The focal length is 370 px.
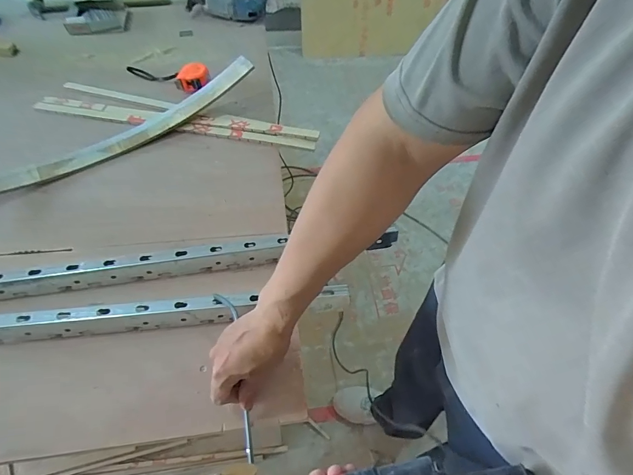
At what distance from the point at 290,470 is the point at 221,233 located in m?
0.796

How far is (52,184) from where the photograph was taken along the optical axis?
0.634m

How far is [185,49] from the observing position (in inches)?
36.03

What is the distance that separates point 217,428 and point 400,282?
3.529ft

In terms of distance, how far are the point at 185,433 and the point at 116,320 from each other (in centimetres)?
17.2

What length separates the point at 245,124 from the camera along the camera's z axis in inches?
28.78

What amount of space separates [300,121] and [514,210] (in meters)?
1.703

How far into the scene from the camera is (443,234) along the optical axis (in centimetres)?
153.5

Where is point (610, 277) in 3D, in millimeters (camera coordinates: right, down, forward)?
(157, 22, 197)

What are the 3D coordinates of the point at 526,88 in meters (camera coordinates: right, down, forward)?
(0.130, -0.092, 0.228)

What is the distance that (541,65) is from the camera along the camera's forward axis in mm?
213

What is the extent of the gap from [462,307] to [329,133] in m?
1.616

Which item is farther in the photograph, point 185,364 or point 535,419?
point 185,364

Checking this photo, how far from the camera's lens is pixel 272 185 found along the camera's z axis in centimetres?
66.7

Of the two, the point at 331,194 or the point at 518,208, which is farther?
the point at 331,194

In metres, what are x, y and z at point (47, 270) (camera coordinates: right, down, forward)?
(-0.379, 0.046, 0.520)

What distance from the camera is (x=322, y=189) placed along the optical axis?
332 millimetres

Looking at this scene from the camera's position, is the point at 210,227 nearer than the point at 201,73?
Yes

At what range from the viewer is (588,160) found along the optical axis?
0.194 m

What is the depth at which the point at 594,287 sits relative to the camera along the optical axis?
0.208m

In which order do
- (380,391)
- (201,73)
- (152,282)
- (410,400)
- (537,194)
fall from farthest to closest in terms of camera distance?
(380,391) > (410,400) > (201,73) > (152,282) > (537,194)

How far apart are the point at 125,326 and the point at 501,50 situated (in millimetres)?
518

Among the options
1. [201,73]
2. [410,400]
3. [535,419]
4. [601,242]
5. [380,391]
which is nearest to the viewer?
[601,242]
